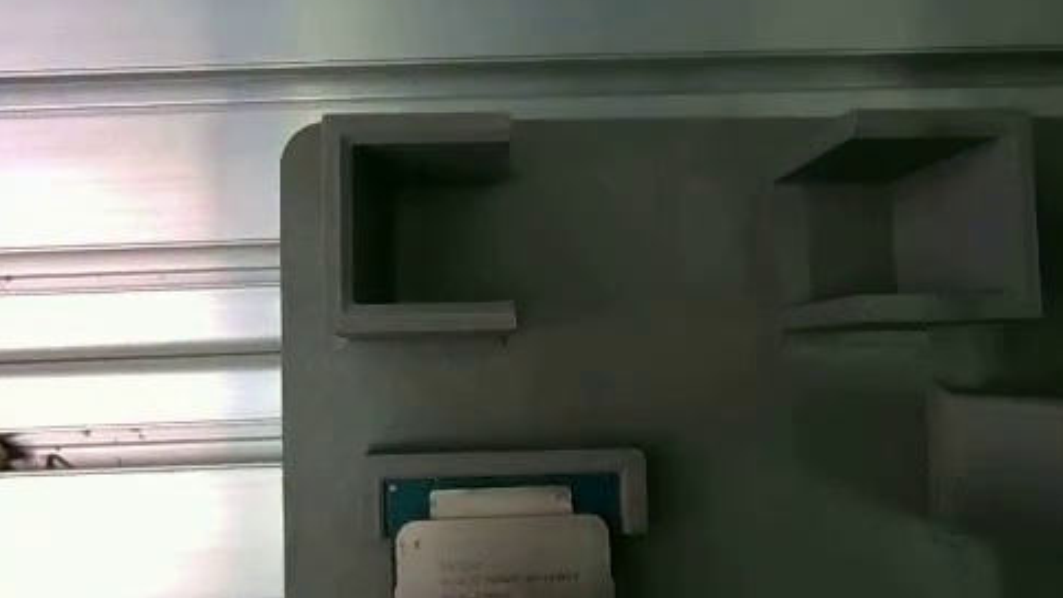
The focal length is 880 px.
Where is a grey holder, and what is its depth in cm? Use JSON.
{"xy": [903, 217], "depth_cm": 18.8}
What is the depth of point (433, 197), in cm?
19.0
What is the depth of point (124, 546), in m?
0.19
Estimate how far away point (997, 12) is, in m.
0.20
